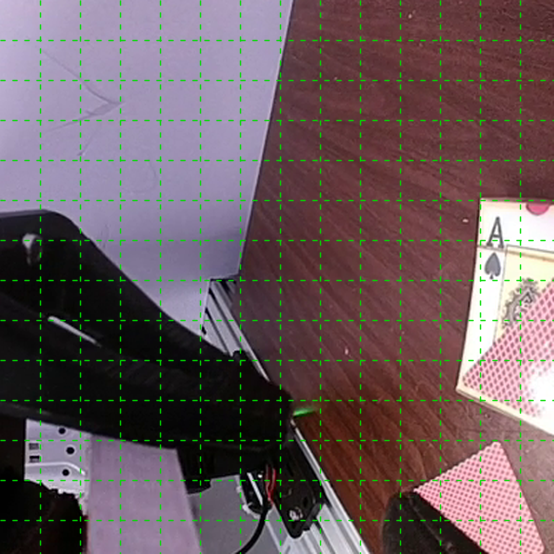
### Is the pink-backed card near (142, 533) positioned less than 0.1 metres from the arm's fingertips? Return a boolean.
true

